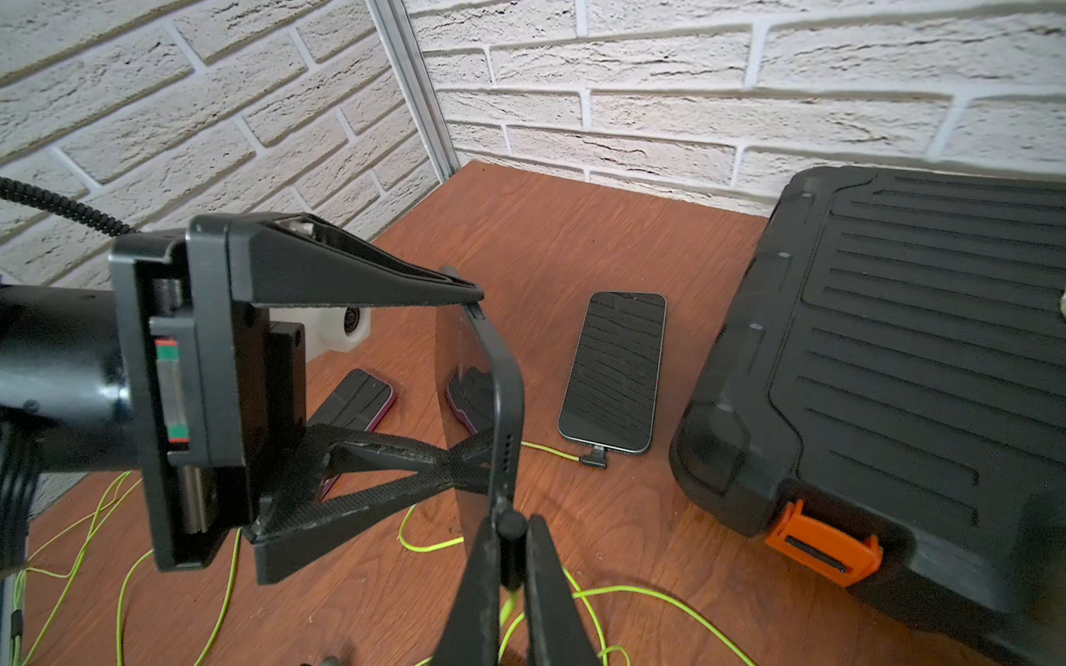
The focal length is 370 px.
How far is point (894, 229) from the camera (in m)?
0.237
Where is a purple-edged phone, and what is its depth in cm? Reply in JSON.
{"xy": [358, 404], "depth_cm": 35.9}
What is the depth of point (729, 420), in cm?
19.3
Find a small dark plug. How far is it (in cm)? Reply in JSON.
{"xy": [512, 524], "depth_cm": 8.5}
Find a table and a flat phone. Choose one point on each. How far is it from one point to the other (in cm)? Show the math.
Table: at (577, 230), depth ≈ 45.8 cm
Flat phone: at (614, 372), depth ≈ 30.7 cm
Difference across the image ≈ 14.6 cm
Depth difference = 45.8 - 30.7 = 15.1 cm
Straight-line distance = sqrt(difference across the image^2 + depth difference^2) = sqrt(14.6^2 + 15.1^2) = 21.0 cm
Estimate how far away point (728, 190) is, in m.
0.400
